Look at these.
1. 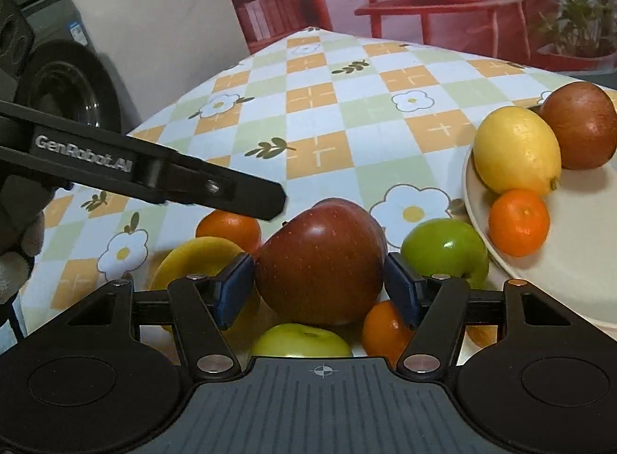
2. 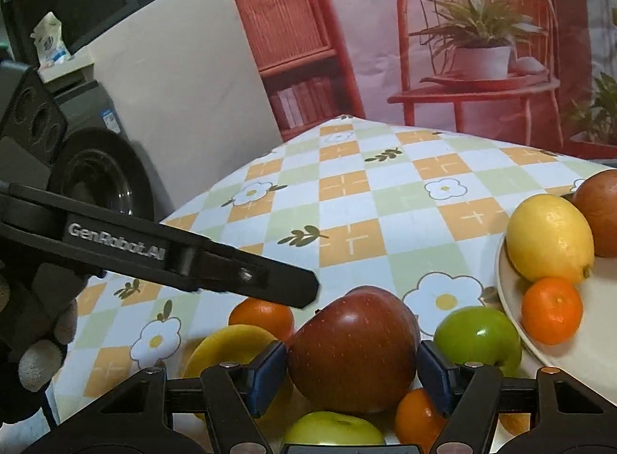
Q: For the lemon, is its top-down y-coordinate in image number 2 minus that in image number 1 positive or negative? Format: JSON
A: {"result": "positive"}
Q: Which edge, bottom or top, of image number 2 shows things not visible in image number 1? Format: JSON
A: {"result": "top"}
